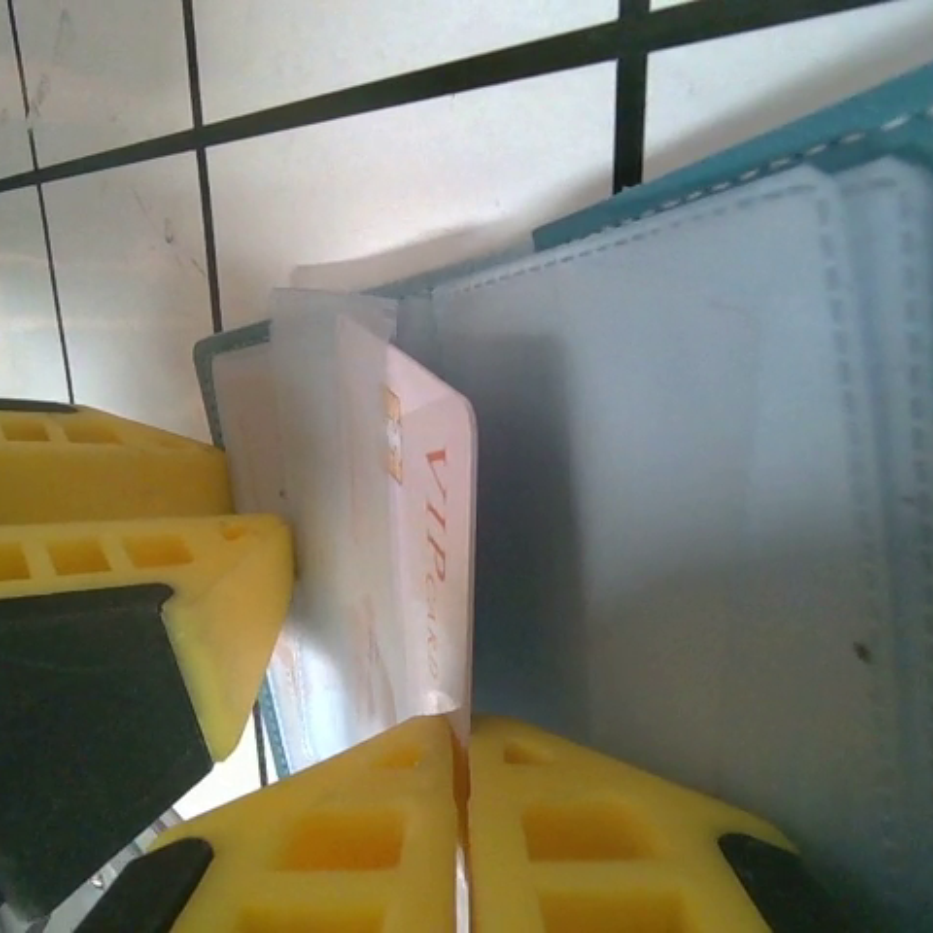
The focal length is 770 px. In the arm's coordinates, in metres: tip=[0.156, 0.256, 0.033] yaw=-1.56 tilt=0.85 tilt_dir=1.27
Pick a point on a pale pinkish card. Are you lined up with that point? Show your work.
Pale pinkish card: at (436, 564)
Spot straight below the gripper: (546, 709)
Offset right in the image ≈ -0.005 m
Offset up in the image ≈ 0.023 m
Image right, in the arm's axes = (cos(yaw), sin(yaw)) = (cos(-1.56), sin(-1.56)) = (0.011, -1.000)
Image up, in the arm's axes = (-sin(yaw), cos(yaw)) = (1.000, 0.011)
Move = offset right * image right + offset up * image up = -0.005 * (0.011, -1.000) + 0.023 * (1.000, 0.011) = (0.023, 0.005) m
Goal = tip + move = (0.156, 0.256) + (0.023, 0.005) = (0.179, 0.261) m
Length of the move = sqrt(0.023^2 + 0.005^2) = 0.024 m
Lined up (within 0.02 m)? 0.024 >= 0.02, so no
